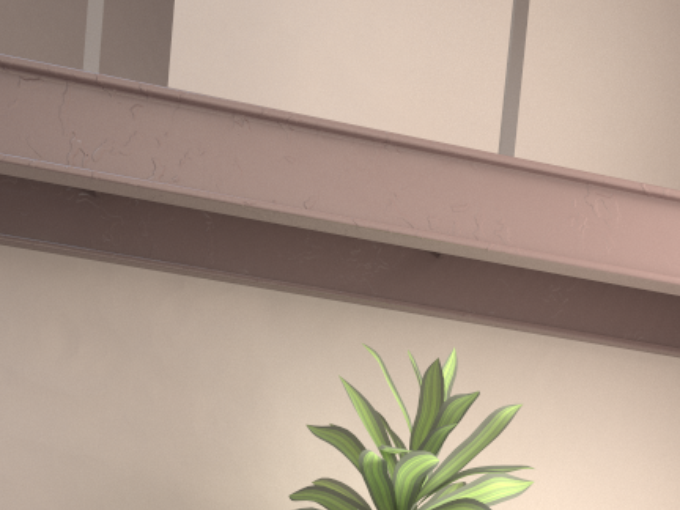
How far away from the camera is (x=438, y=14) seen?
4.28m

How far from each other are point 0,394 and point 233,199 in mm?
960

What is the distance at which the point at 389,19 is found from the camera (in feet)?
14.0

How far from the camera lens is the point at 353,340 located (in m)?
3.95

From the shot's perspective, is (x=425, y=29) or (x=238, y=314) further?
(x=425, y=29)

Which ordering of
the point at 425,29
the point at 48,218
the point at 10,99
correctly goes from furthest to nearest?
the point at 425,29 > the point at 48,218 > the point at 10,99

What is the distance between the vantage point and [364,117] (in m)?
4.19

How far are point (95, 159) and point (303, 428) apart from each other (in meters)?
0.97

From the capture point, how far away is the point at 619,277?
335 centimetres

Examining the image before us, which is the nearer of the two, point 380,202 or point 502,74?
point 380,202

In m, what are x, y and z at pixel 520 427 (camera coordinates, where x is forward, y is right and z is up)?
(3.97, 0.48, -0.44)

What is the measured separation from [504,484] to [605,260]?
1.80 ft

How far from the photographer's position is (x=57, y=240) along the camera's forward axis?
153 inches

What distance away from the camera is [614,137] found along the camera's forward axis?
4.29 meters

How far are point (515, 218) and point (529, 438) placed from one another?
0.84m

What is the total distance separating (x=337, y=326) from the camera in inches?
156

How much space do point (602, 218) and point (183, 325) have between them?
45.2 inches

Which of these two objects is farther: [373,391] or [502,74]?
[502,74]

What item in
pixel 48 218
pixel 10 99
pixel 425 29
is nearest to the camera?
pixel 10 99

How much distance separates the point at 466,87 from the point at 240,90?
2.00 ft

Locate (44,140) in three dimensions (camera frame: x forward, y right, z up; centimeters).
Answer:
(322, -58, 20)

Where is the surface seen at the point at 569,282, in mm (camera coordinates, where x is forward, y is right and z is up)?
(4058, 618, -59)

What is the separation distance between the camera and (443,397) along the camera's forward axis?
10.6 feet
